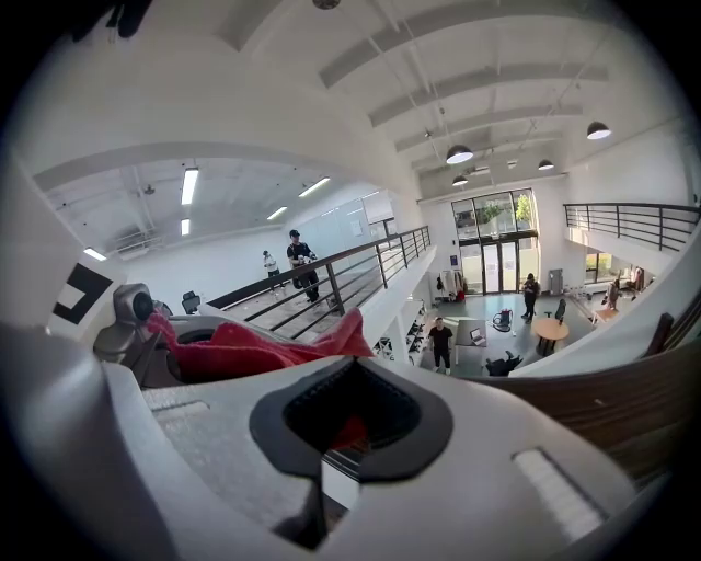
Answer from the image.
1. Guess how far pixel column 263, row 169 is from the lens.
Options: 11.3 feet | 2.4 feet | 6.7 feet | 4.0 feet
11.3 feet
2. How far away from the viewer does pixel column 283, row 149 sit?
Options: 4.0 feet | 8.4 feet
4.0 feet
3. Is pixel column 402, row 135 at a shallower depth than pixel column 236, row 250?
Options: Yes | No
Yes
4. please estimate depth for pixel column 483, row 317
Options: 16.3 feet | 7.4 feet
16.3 feet
